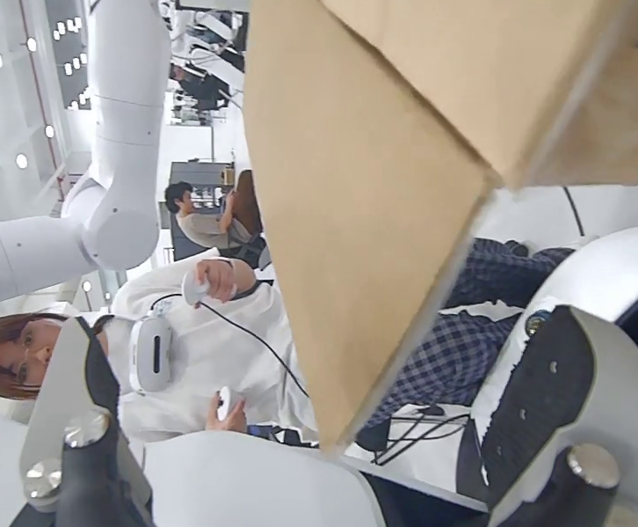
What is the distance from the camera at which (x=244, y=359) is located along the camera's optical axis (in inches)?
33.22

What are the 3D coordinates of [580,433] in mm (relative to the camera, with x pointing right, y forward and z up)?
(44, 68, -29)

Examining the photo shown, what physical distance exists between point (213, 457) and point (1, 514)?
14.0 centimetres

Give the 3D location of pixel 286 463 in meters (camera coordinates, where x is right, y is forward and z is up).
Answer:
(-0.029, 0.336, -0.165)

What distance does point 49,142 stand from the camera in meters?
6.20

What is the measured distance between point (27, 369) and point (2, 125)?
20.415ft

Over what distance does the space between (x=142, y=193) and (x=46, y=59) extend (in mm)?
6938

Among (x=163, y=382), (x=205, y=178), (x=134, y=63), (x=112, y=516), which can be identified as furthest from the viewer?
(x=205, y=178)

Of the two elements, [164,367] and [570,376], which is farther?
[164,367]

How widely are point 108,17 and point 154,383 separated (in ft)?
1.92

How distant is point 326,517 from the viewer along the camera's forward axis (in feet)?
0.99

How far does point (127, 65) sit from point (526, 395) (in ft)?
1.67

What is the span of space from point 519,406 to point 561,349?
0.047 feet

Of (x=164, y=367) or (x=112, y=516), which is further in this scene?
(x=164, y=367)

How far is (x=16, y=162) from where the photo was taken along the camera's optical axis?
223.29 inches

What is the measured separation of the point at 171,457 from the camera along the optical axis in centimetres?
31.4

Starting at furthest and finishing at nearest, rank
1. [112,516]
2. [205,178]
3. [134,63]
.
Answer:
[205,178]
[134,63]
[112,516]

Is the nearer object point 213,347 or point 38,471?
point 38,471

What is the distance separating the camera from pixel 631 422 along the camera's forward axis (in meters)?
0.07

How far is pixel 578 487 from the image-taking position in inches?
2.43

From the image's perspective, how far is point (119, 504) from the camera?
66mm

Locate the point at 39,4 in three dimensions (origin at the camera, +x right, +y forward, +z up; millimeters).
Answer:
(-3748, 5558, 3462)

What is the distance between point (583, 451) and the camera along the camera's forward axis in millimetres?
65
